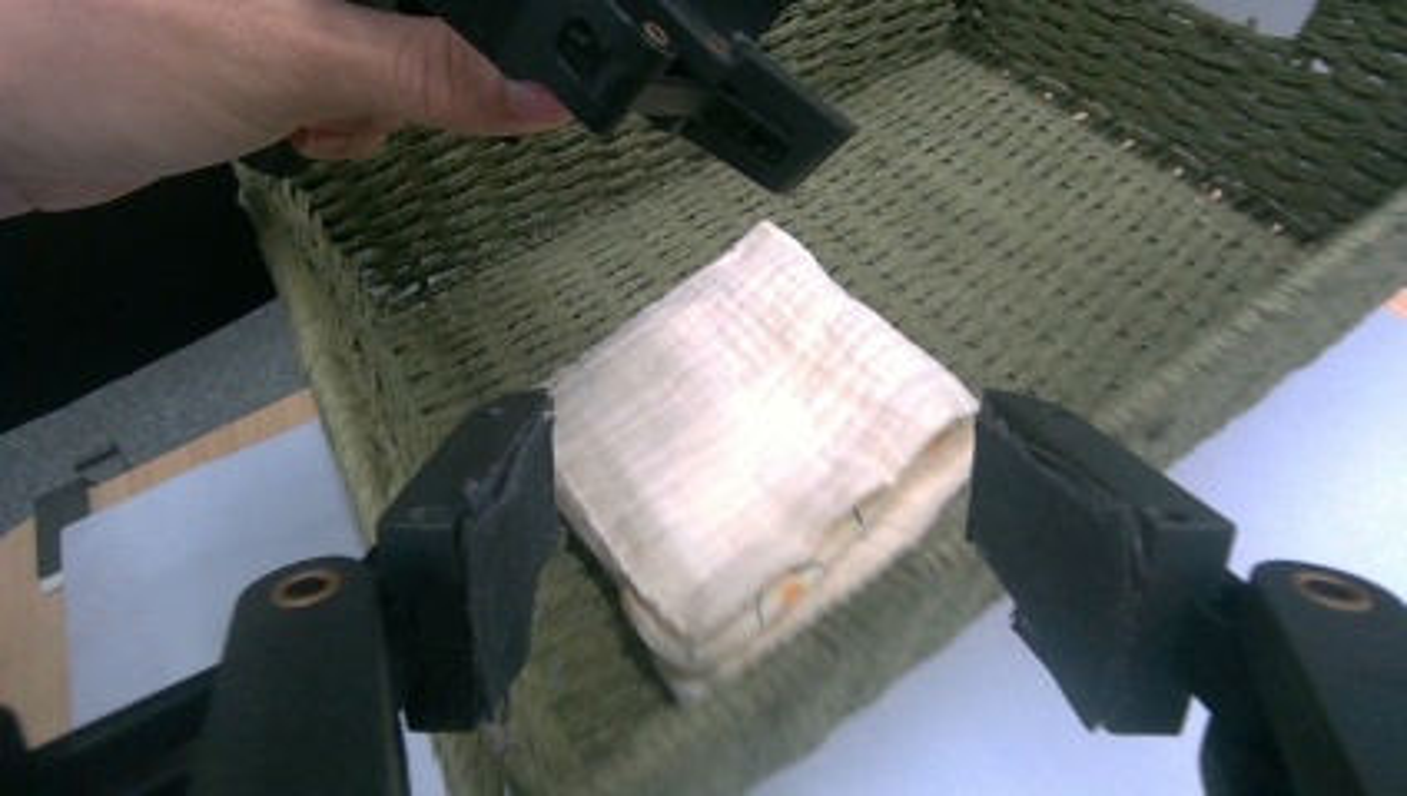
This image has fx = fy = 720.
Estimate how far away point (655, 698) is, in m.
0.228
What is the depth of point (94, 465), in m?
0.351
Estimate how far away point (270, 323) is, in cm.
119.2
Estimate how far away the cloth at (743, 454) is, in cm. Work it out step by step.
Physical size ≈ 13.4 cm
Endpoints: (602, 557), (902, 338)
Apparent size = sqrt((902 - 602)^2 + (557 - 338)^2) = 371 px
Distance = focal length * physical size / apparent size = 720 * 13.4 / 371 = 26.0 cm
